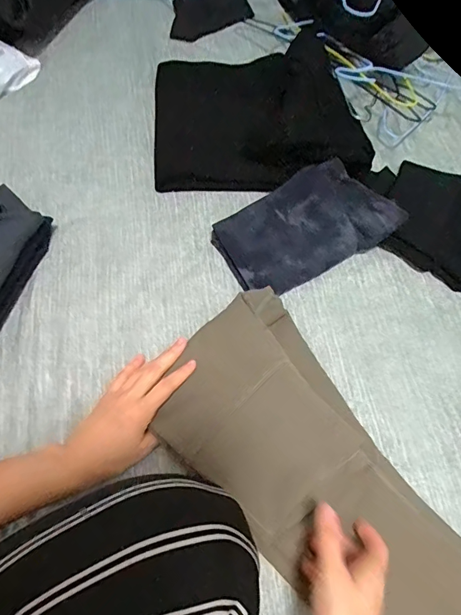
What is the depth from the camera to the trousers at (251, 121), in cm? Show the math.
Opposite edges: (154, 151), (375, 153)
True span across the view ≈ 32.6 cm
Span in the image = √((375 - 154)² + (153 - 151)²) = 221 px
Focal length ≈ 430 px
Depth = focal length × true span / span in the image = 430 × 32.6 / 221 = 63.4 cm
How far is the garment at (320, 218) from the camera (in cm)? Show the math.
Opposite edges: (242, 289), (387, 198)
True span across the view ≈ 22.4 cm
Span in the image = √((387 - 242)² + (289 - 198)²) = 171 px
Depth = focal length × true span / span in the image = 430 × 22.4 / 171 = 56.3 cm
